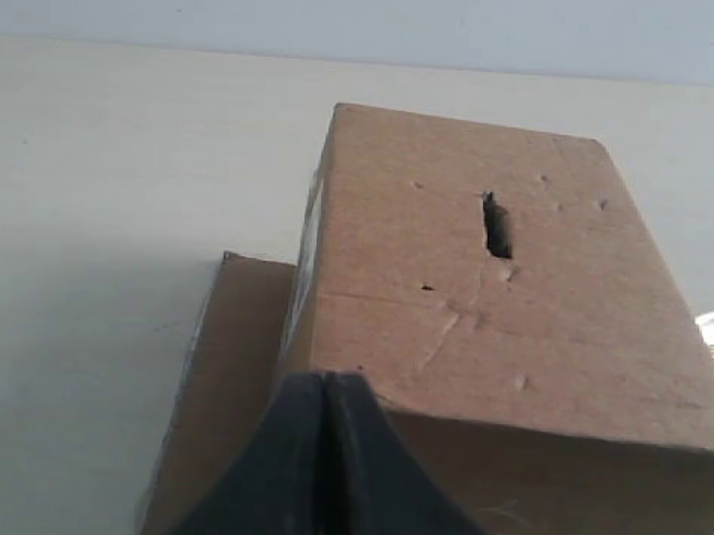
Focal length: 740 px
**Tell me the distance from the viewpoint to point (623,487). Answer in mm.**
226 millimetres.

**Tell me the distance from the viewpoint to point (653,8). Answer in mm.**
694 millimetres.

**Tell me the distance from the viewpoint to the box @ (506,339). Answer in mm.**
242 millimetres.

